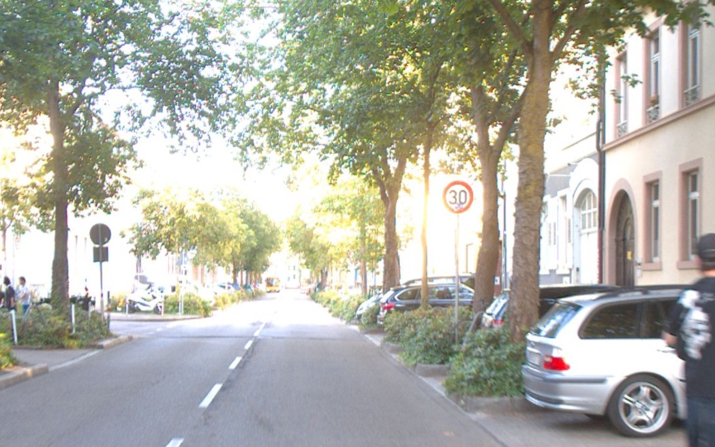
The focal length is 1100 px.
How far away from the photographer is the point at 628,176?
1160 inches

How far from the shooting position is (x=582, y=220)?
114 feet

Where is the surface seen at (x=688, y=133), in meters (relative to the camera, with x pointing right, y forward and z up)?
(7.38, 25.03, 1.89)

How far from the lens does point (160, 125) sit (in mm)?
30820

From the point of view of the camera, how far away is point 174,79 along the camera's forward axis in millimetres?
27698

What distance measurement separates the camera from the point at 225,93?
1172 inches

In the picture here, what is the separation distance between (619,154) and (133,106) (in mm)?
13628

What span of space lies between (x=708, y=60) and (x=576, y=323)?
554 inches

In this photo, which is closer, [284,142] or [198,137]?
[198,137]

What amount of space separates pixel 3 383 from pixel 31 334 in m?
8.60

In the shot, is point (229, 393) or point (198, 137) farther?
point (198, 137)

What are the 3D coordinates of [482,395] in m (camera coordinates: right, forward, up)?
(1.55, 13.64, -2.04)

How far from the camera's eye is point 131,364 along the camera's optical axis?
21.4m

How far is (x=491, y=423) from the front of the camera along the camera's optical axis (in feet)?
41.8

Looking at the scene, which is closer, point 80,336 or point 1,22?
point 1,22

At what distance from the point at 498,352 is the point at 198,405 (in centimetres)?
393

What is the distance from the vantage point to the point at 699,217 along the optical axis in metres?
24.8

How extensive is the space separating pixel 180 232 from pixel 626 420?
4467 centimetres

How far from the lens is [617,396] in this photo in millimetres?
11198

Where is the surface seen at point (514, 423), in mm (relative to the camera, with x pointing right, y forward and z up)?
(1795, 12595, -2184)

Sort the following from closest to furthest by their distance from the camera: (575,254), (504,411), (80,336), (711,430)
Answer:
(711,430), (504,411), (80,336), (575,254)

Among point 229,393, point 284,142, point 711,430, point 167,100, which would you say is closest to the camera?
point 711,430

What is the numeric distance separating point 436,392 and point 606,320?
4.67 meters
